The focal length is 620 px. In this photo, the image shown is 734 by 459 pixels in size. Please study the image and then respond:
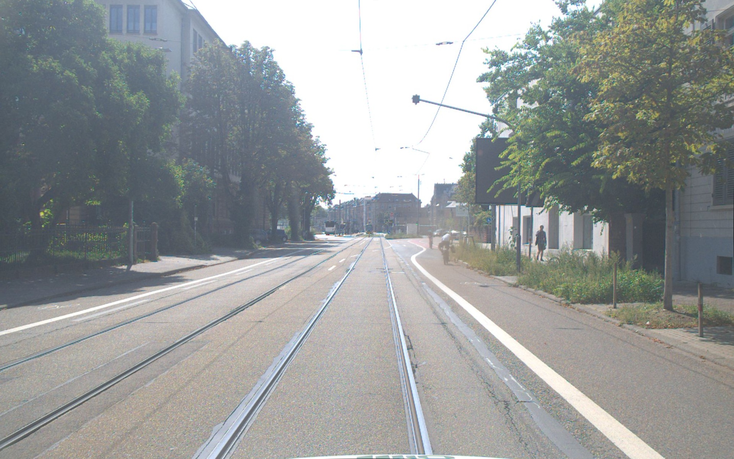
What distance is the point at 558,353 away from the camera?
7983 mm

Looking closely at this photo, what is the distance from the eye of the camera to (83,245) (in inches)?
878

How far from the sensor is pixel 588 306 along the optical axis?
1317 centimetres

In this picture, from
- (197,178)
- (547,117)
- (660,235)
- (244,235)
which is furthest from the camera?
(244,235)

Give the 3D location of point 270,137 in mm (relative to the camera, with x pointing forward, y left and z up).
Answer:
(47145, 7804, 6383)

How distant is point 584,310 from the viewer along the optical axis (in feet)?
42.2

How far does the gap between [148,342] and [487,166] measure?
23566 millimetres

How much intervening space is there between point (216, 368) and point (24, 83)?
54.2 feet

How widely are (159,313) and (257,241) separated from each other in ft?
149

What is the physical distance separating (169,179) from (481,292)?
13818 mm

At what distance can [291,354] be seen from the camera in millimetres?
7884

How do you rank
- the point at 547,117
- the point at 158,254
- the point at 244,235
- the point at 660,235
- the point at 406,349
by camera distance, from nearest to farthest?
the point at 406,349 → the point at 547,117 → the point at 660,235 → the point at 158,254 → the point at 244,235

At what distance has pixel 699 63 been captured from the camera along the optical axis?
10.1 metres

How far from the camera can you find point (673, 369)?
7.28 metres

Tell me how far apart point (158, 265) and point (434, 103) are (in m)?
13.2

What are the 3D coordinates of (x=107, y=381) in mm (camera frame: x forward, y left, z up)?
(6376, 2737, -1536)

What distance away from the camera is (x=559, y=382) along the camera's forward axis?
20.9 ft

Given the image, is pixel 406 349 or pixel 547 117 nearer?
pixel 406 349

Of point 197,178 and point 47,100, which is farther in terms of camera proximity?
point 197,178

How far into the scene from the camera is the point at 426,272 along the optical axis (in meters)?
23.1

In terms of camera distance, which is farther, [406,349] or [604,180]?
[604,180]

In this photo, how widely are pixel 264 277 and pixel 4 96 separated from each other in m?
10.3

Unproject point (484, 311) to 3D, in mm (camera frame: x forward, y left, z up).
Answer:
(11973, -2173, -1593)
